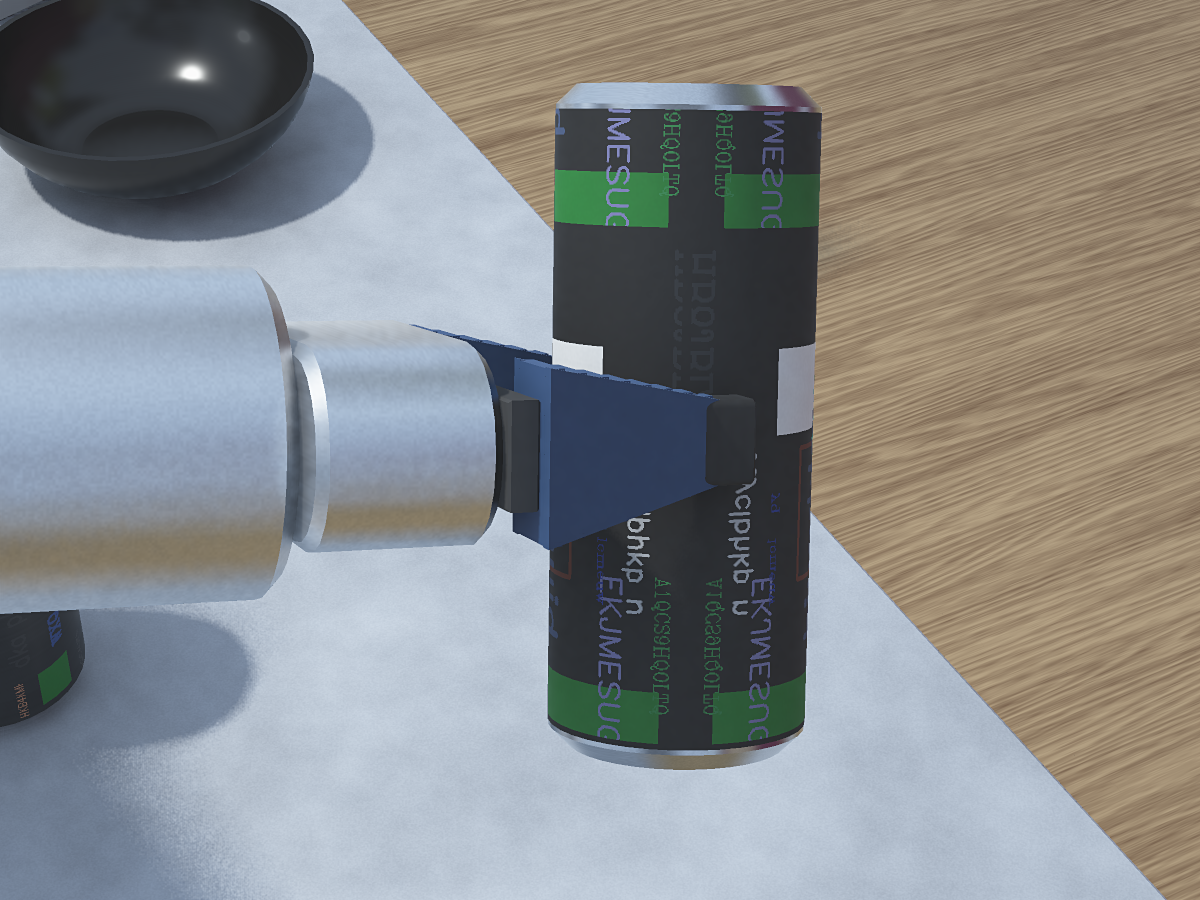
Order the can at (695, 314) and the bowl at (148, 91) by distance to the camera: which is closest?
a) the bowl
b) the can
Answer:
b) the can
Tell me which of point (312, 22) and point (257, 651) is more distant from the lens.
a) point (312, 22)
b) point (257, 651)
Answer:
a) point (312, 22)
Work out how far point (2, 680) is from the camera's viewpoint.
a) 31 inches
b) 15 inches
Answer:
a) 31 inches
What's the z-distance of point (543, 622) from the camera?
a) 50 inches
b) 75 inches
c) 34 inches
Answer:
c) 34 inches
How far into the scene is point (731, 80), counting from the camera?
a) 54 inches
b) 107 inches
Answer:
b) 107 inches
